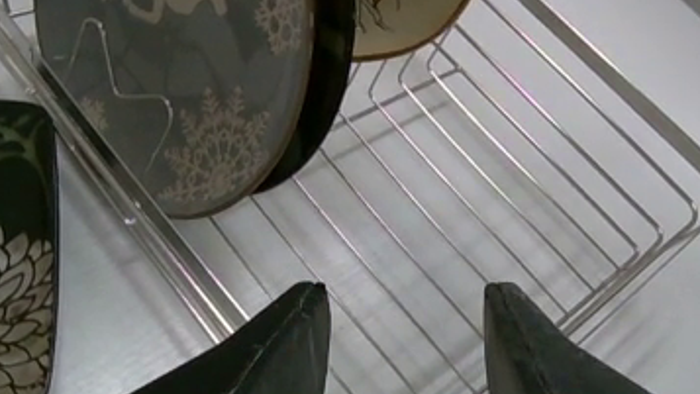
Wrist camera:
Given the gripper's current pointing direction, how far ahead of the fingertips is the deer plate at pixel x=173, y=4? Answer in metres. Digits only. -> 0.251
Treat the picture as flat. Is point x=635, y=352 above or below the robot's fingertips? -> below
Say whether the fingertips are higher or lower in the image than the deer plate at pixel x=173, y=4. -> lower
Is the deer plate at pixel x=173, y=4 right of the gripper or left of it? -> left
